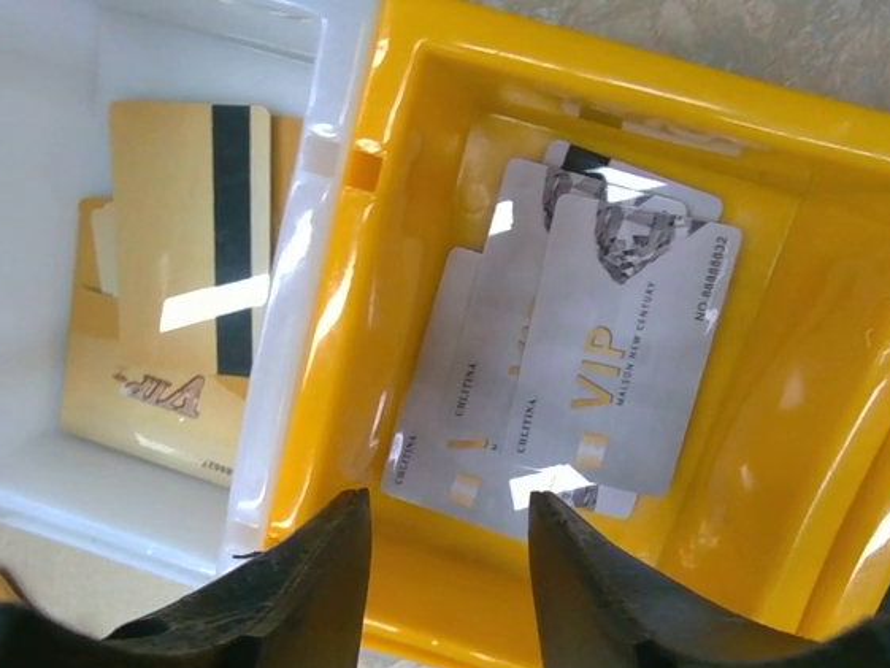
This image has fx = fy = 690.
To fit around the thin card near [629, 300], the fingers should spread 0.054 m.
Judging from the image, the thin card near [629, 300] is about 0.084 m long.
